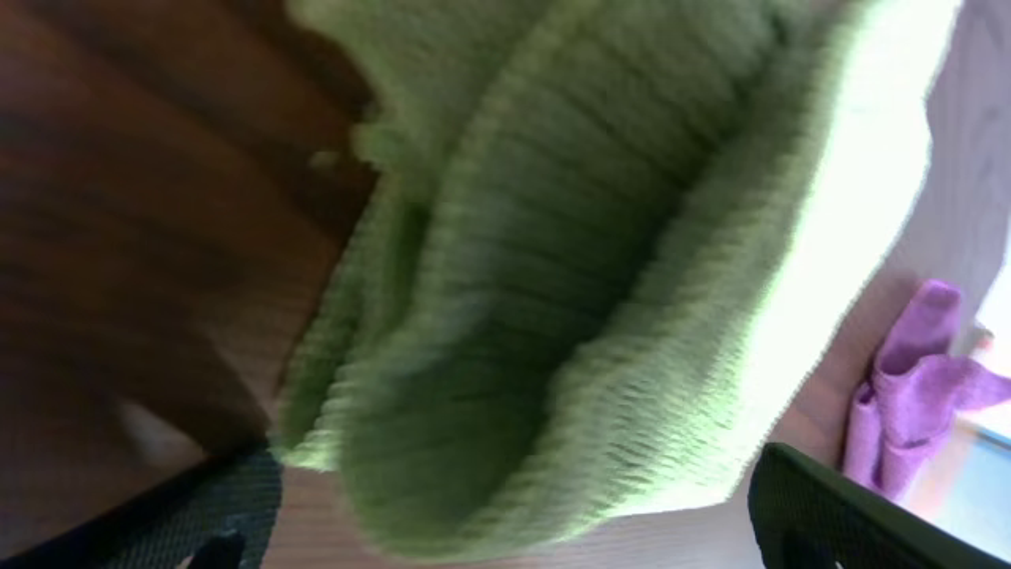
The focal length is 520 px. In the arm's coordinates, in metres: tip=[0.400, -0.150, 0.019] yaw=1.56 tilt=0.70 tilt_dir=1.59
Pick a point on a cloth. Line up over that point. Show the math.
Cloth: pixel (608, 263)
Going straight down, the gripper lands at: (503, 467)
Offset right in the picture ≈ 0.012 m
Offset up in the picture ≈ 0.041 m
Picture right, in the arm's axes = (cos(yaw), sin(yaw)) = (cos(1.56), sin(1.56)) = (0.011, 1.000)
Picture up, in the arm's axes = (-sin(yaw), cos(yaw)) = (-1.000, 0.011)
Move = offset right × picture right + offset up × picture up = 0.012 × (0.011, 1.000) + 0.041 × (-1.000, 0.011) = (-0.041, 0.012) m
New position = tip + move = (0.400, -0.150) + (-0.041, 0.012) = (0.359, -0.138) m
Length of the move = √((-0.041)² + 0.012²) = 0.043 m
Lined up before the move (within 0.02 m)? 0.043 ≥ 0.02, so no
